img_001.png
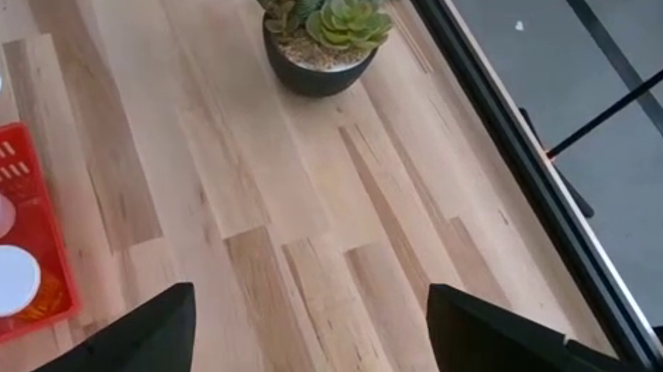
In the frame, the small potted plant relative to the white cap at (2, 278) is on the right.
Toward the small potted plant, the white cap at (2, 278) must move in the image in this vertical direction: up.
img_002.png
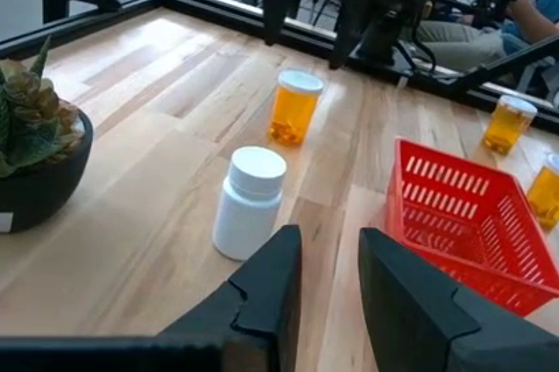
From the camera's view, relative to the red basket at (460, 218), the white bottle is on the left.
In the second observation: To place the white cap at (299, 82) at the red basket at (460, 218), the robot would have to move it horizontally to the right in the image.
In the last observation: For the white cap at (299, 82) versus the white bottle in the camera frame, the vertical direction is up.
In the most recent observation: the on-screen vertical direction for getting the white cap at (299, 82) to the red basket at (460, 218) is down
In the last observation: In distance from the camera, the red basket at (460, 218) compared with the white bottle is farther.
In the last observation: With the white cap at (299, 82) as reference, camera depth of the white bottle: closer.
